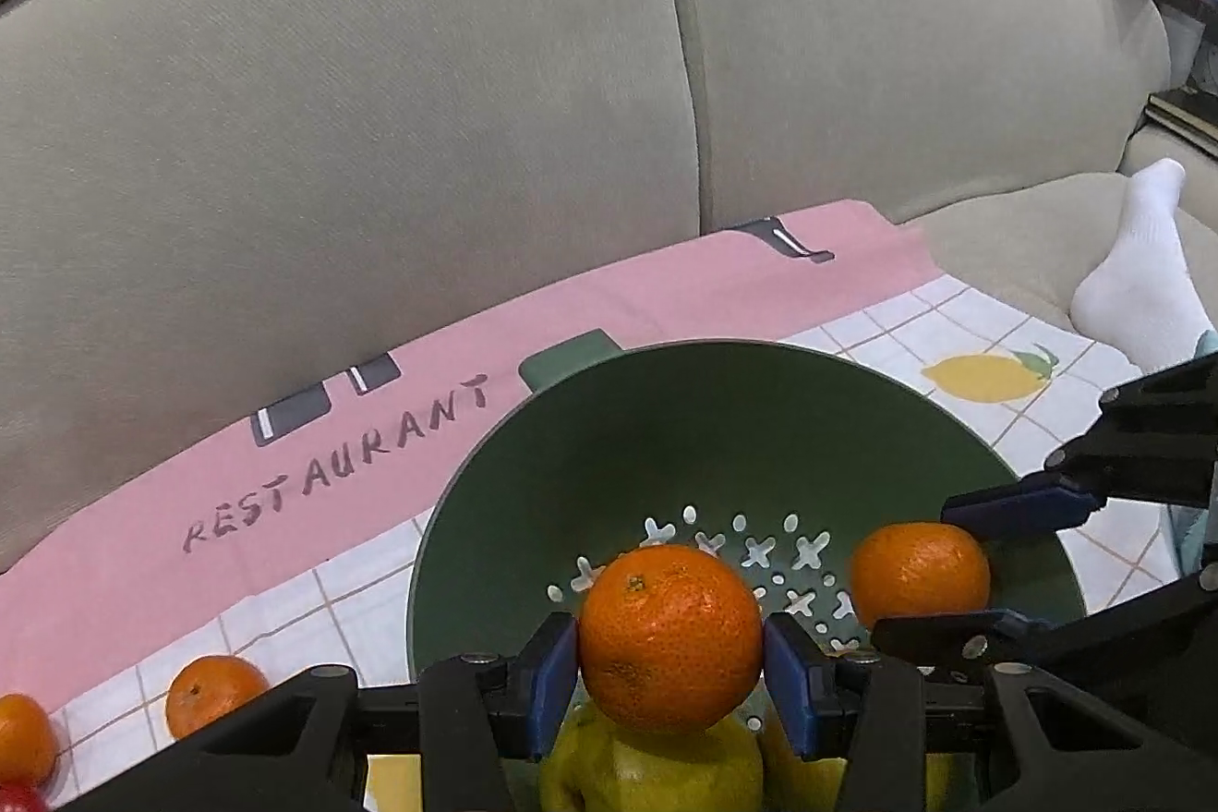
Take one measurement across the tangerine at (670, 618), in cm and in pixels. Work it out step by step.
Actual size: about 4.1 cm
Edges: (670, 544), (670, 733)
Size in the image = 733 - 544 = 189 px
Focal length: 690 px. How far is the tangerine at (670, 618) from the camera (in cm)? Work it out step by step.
Distance from the camera = focal length * actual size / size in the image = 690 * 4.1 / 189 = 15.0 cm
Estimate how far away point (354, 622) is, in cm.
24.1
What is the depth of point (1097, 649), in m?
0.120
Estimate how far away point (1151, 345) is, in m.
0.385
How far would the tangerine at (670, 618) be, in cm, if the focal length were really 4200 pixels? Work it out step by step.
Distance from the camera = focal length * actual size / size in the image = 4200 * 4.1 / 189 = 91.1 cm
